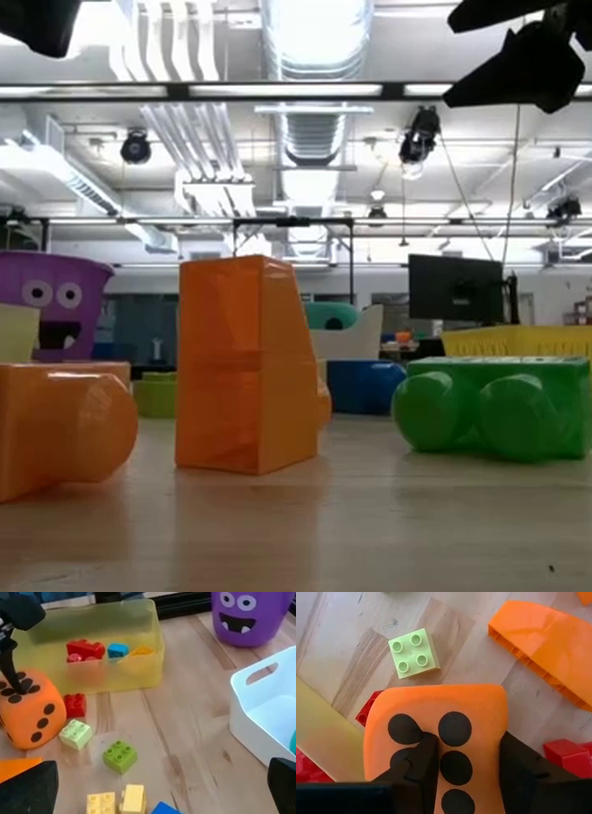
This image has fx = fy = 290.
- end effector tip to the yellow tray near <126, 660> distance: 342 mm.
